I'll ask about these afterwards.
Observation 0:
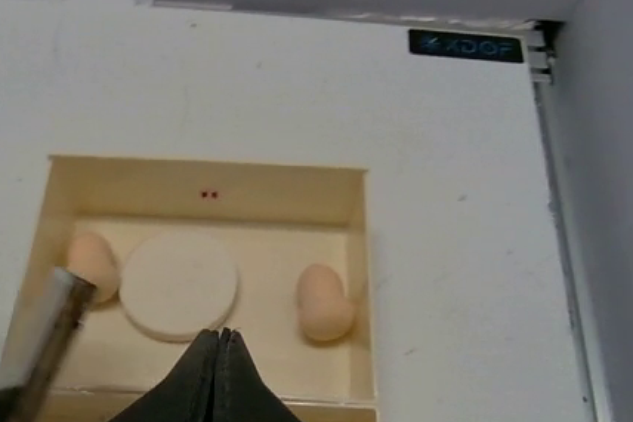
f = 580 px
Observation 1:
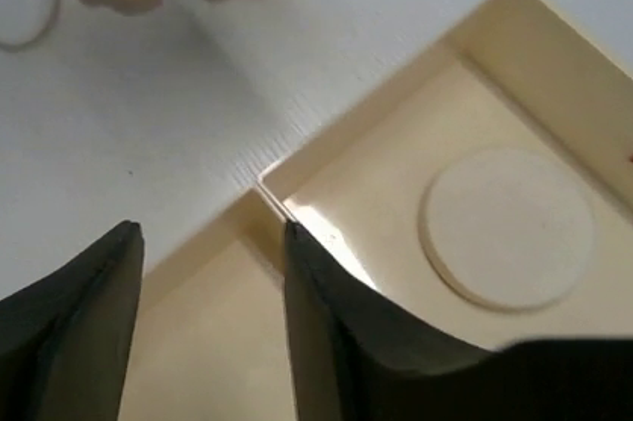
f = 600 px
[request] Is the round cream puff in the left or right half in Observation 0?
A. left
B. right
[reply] A
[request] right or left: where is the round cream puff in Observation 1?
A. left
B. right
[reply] B
